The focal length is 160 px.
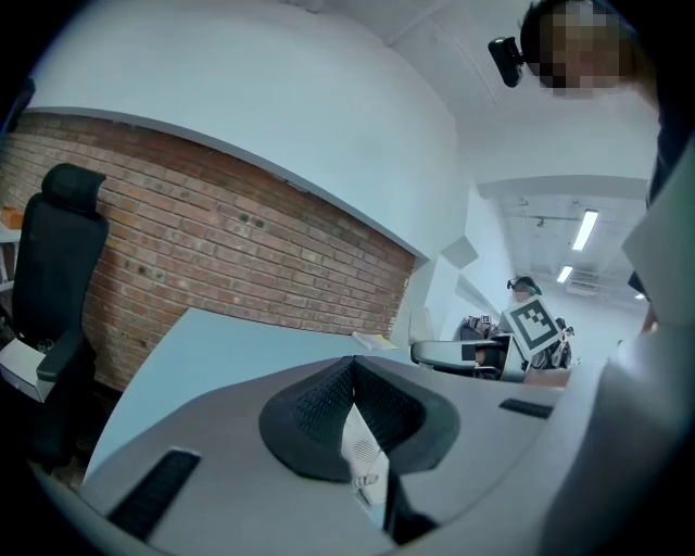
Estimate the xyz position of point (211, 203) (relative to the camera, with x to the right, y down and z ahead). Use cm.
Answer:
(-58.5, -30.6, 53.6)

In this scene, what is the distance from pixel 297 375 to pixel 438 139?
67.90 inches

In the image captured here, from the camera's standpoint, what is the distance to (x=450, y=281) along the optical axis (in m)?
1.227

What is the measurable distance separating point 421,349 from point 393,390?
151 mm

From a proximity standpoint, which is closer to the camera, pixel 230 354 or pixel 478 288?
pixel 230 354

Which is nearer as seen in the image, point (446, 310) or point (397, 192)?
point (397, 192)

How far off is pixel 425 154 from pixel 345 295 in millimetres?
1145

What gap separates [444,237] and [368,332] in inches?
34.34

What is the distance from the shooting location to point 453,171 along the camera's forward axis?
1.191 meters

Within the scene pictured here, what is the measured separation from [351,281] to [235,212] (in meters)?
0.694

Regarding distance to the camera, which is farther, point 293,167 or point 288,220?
point 288,220

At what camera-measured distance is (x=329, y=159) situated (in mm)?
642

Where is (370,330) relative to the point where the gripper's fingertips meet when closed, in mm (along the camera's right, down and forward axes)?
(136, 327, 995)

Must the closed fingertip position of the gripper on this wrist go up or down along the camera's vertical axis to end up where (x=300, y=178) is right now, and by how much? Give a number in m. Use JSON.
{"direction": "up", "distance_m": 0.463}

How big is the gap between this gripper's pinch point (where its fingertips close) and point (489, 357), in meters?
0.176

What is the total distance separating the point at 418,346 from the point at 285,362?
0.487m

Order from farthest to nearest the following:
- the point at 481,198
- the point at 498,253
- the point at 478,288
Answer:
the point at 498,253 > the point at 478,288 > the point at 481,198

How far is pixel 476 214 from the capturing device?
1049mm

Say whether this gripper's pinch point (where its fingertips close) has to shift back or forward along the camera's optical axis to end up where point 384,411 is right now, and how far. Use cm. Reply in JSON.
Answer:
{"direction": "back", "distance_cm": 3.7}

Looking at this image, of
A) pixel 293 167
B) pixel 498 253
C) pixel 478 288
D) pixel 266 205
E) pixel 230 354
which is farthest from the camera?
pixel 498 253

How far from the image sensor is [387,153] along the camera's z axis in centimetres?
79.6

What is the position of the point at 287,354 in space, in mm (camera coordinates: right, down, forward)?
(-237, 296, 561)

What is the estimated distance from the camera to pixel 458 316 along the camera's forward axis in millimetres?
1950

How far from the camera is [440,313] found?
1.215m

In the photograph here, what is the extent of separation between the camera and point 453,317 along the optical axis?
185.2cm

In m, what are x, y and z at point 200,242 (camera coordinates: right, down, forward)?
(-0.626, -0.140, 0.539)

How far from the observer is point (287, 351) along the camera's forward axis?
1.907ft
